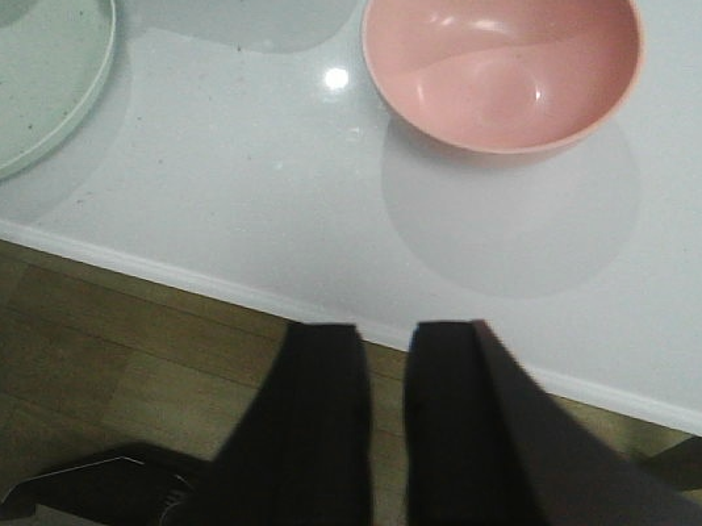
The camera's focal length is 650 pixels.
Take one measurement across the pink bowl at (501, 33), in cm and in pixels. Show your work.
Actual span ≈ 13.2 cm
Edges: (363, 40), (640, 40)
Span in the image = 640 - 363 = 277 px
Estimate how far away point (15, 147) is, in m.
0.356
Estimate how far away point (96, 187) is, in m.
0.351
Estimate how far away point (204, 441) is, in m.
1.054
